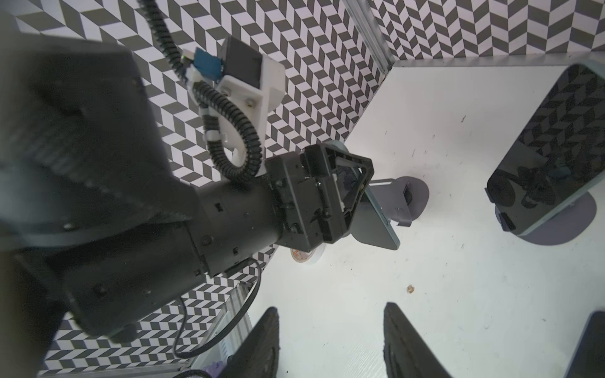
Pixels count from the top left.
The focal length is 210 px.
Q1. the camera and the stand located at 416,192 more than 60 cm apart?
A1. No

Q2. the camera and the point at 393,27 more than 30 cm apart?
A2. Yes

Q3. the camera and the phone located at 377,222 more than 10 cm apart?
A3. Yes

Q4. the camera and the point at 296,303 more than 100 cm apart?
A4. No

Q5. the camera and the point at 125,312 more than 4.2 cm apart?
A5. Yes

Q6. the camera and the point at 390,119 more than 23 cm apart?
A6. Yes

